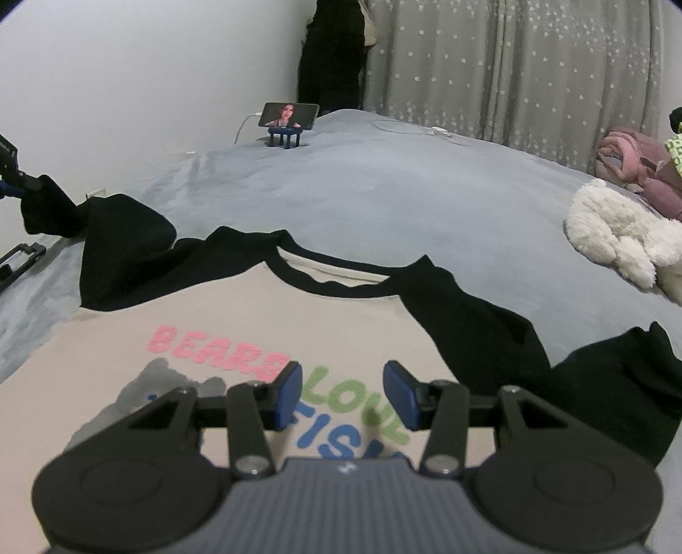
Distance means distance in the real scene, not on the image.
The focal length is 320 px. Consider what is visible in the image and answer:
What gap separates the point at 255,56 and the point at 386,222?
68.63 inches

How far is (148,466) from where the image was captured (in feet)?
0.154

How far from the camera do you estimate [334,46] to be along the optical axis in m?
1.663

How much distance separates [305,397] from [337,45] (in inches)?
83.98

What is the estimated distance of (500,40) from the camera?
4.940 ft

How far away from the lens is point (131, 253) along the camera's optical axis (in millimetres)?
270

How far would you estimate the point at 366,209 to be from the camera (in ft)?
1.424

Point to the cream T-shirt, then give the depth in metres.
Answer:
[237, 321], 0.236 metres

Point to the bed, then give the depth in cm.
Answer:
(383,204), 45.3 cm

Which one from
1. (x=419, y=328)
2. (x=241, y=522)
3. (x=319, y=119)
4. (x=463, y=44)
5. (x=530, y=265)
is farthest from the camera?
(x=463, y=44)

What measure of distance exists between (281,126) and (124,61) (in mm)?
796

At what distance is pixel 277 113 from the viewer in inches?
30.65

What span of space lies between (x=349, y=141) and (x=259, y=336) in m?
0.757

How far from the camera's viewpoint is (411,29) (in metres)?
1.690

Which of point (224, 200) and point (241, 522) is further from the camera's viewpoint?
point (224, 200)

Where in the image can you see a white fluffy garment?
[616, 230]

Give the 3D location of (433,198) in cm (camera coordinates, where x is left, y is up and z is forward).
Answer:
(-14.8, 12.7, 49.2)

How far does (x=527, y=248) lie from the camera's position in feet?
1.242

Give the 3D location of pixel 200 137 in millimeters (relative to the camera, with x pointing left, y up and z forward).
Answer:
(687, 688, 1367)
